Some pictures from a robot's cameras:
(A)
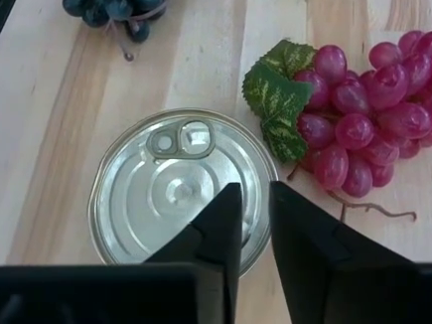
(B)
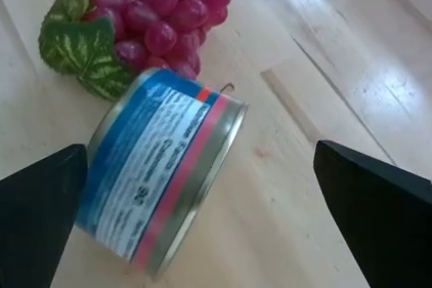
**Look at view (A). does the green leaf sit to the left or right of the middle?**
right

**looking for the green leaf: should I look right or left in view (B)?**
left

